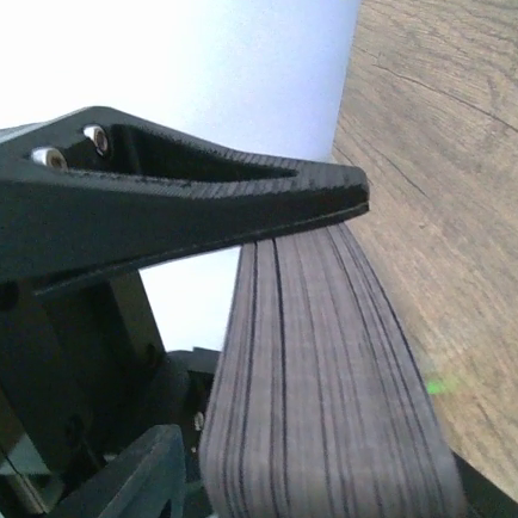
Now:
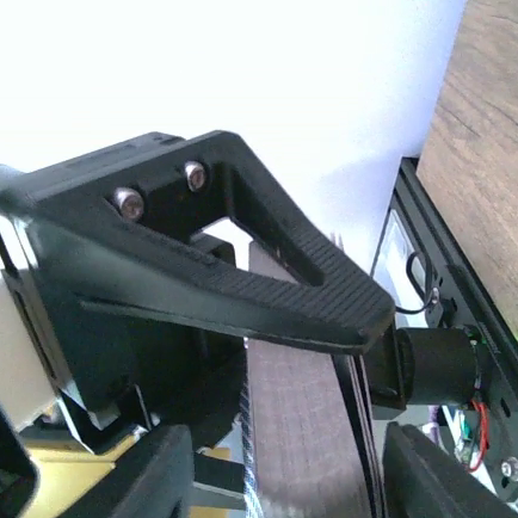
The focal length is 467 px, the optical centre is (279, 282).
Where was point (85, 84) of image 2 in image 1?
out of view
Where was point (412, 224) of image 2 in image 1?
hidden
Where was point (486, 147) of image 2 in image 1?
[379, 195]
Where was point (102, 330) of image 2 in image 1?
moved
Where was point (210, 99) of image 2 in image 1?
hidden
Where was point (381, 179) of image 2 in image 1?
hidden
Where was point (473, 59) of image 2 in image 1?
[361, 105]
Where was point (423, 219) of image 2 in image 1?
hidden
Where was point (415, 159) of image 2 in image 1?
hidden
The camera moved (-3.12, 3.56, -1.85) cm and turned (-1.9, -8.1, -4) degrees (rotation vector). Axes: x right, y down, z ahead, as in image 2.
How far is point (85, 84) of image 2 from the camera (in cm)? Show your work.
Same point in image 1: out of view, so can't triangulate
Estimated depth ≈ 51.1 cm
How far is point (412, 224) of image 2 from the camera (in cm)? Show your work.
Same point in image 1: hidden, so can't triangulate
Estimated depth ≈ 55.2 cm
